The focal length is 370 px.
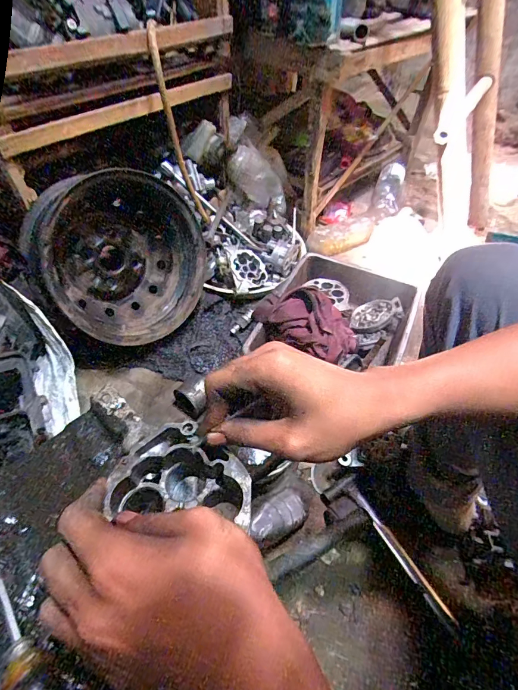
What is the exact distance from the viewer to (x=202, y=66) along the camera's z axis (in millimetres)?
852

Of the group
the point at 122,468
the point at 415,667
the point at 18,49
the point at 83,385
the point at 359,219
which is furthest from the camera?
the point at 359,219

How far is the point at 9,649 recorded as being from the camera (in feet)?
0.76

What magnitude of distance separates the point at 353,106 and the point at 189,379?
85.1 cm

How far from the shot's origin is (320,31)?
0.73m

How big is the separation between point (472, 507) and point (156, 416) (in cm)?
61.4

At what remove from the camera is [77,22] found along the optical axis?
2.050 ft

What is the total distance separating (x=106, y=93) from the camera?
71.6cm

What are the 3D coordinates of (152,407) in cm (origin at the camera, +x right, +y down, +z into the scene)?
(-23.2, 13.6, 80.0)

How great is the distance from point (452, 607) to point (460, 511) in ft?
0.47

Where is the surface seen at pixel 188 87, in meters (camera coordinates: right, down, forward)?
(-0.167, -0.610, 0.868)

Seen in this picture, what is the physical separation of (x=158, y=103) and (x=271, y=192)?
389mm

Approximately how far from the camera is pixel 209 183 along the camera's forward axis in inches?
40.54

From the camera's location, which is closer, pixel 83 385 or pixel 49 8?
pixel 49 8

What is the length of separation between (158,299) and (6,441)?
45.0 cm

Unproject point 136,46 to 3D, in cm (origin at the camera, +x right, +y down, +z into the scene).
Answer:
(-22.3, -54.6, 66.8)

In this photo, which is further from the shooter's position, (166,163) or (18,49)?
(166,163)

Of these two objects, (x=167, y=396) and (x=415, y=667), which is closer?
(x=415, y=667)

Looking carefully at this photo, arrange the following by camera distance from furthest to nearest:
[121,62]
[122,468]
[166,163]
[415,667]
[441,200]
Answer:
[441,200] → [166,163] → [121,62] → [415,667] → [122,468]

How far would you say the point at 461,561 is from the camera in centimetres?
59.7

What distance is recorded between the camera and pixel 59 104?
691 mm

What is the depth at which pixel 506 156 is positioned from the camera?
59.37 inches

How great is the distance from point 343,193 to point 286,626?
1236 millimetres
